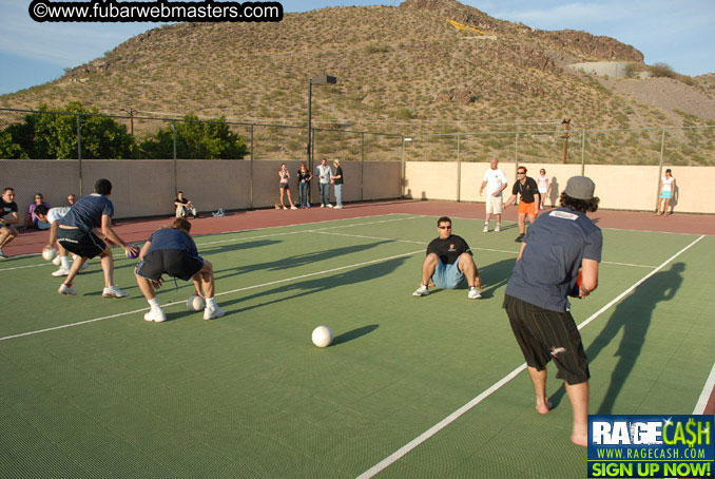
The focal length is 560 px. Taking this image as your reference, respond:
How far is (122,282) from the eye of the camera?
9383mm

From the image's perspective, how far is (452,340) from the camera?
641 centimetres

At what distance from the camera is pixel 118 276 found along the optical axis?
9812 mm

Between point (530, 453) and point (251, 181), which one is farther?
point (251, 181)

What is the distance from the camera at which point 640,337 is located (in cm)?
651

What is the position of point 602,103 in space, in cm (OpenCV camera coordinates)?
(2311, -1277, 5294)

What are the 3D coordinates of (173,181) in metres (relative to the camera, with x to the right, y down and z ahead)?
(-6.36, -1.99, 19.42)

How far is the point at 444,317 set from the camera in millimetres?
7363

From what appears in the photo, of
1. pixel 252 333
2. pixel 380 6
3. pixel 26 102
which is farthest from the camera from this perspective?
pixel 380 6

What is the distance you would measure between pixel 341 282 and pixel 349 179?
1704cm

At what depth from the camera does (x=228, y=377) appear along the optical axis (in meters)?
5.29

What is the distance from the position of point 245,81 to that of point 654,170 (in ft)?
129

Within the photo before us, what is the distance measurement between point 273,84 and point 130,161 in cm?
3577

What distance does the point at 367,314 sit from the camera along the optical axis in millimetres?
7445

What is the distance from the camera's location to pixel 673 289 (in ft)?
29.3

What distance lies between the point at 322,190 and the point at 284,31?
4992cm

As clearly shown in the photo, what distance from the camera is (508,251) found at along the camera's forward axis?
40.8 ft

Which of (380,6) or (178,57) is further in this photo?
(380,6)

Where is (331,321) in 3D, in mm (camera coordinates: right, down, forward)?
(-329, 1040, 7148)

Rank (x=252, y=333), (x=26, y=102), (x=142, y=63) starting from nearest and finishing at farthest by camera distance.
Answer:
(x=252, y=333) → (x=26, y=102) → (x=142, y=63)

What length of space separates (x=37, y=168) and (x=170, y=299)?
1045 cm

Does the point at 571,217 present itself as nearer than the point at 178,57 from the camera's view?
Yes

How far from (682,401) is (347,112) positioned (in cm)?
4483
